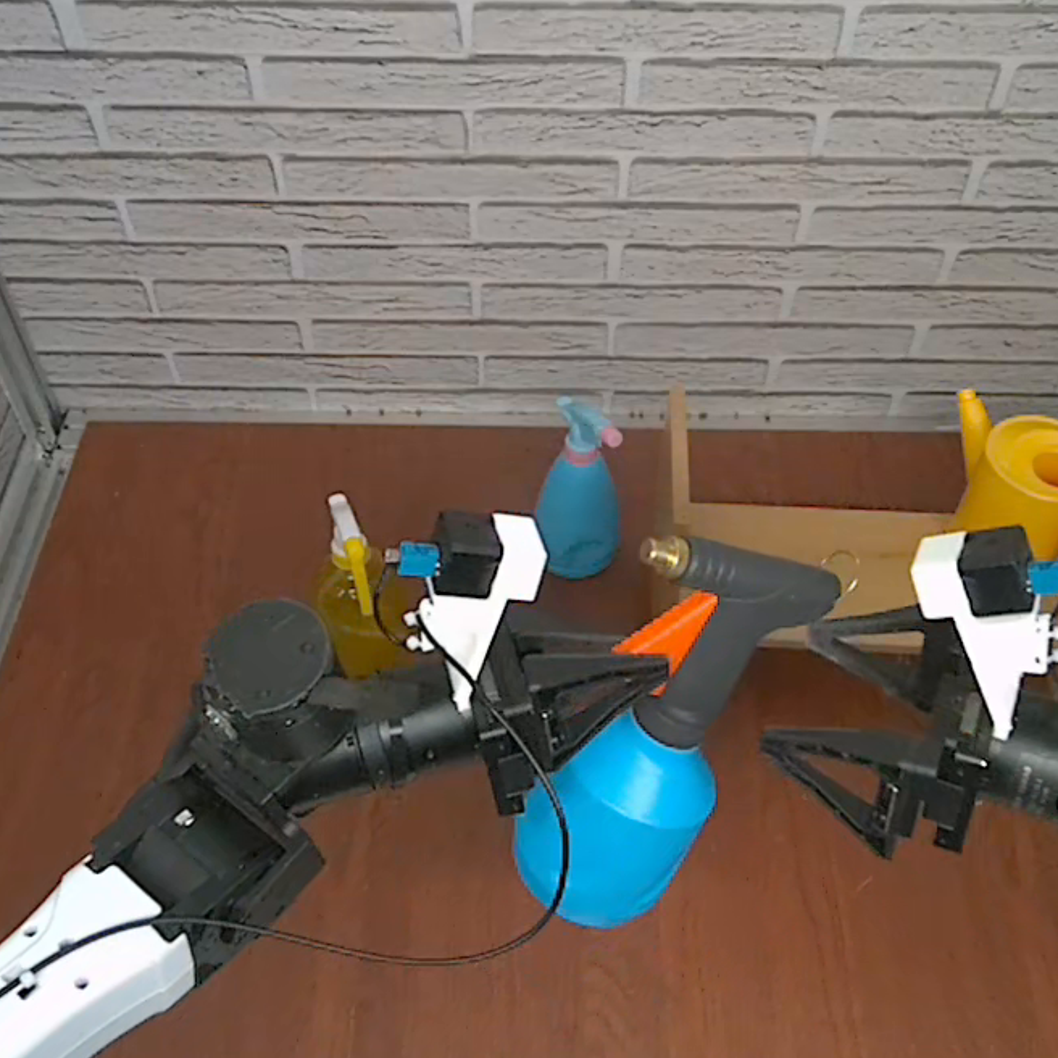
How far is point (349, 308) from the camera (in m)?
1.162
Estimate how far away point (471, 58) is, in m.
0.958
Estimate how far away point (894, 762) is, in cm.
51.4
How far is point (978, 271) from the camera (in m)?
1.122
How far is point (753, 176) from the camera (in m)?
1.044
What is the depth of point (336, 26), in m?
0.941
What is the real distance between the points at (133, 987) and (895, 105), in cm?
88.4
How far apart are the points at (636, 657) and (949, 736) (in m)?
0.151
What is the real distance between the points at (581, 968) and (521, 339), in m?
0.611
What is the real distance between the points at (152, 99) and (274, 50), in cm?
11.9
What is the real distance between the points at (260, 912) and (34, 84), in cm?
76.5
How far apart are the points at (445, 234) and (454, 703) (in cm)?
64.2
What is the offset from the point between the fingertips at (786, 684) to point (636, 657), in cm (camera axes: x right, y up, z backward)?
-7.8, 1.6, 1.5
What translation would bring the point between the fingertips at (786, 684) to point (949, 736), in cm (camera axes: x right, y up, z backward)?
5.8, -1.4, 7.4
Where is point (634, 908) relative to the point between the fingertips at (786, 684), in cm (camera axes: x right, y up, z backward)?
-7.3, -13.3, -5.8
